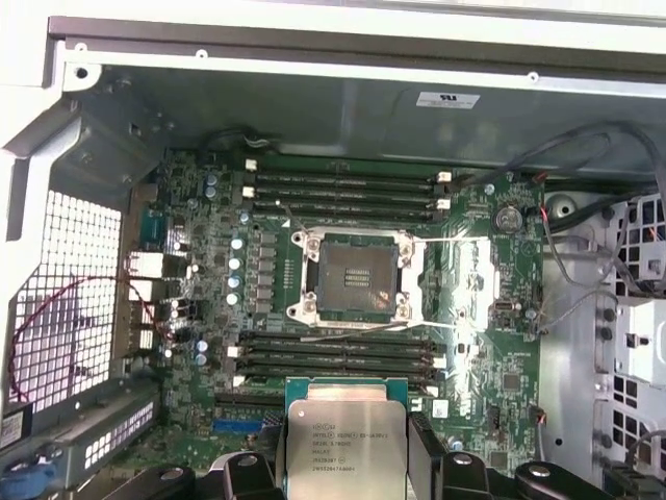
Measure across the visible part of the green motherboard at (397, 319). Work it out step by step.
Actual size: about 25.7 cm
Endpoints: (196, 312), (536, 324)
Size in pixels = sqrt((536 - 196)^2 + (324 - 312)^2) = 340 px
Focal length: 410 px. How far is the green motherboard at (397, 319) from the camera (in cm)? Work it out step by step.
Depth = focal length * actual size / size in pixels = 410 * 25.7 / 340 = 31.0 cm
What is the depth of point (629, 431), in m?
0.30
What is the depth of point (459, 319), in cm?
31.4
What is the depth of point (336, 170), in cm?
31.6
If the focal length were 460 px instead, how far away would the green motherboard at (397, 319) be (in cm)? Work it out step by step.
Depth = focal length * actual size / size in pixels = 460 * 25.7 / 340 = 34.8 cm
